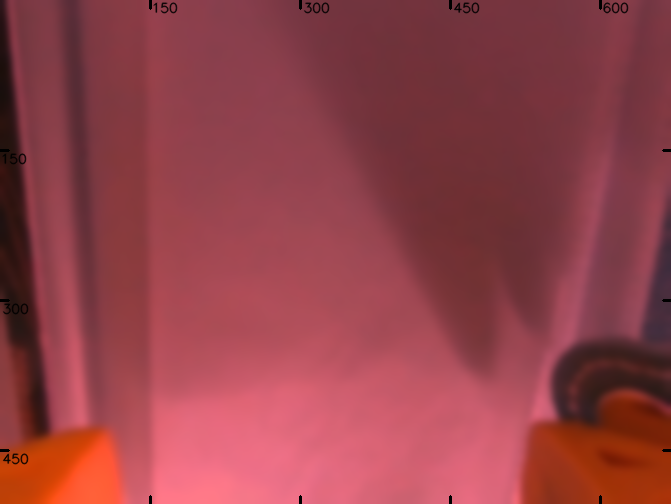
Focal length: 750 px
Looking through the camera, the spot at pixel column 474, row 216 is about ninety millimetres away.
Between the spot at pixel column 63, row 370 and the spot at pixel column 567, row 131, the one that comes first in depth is the spot at pixel column 567, row 131.
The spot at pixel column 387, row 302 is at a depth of ninety-six millimetres.
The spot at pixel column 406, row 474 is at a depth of one hundred eight millimetres.
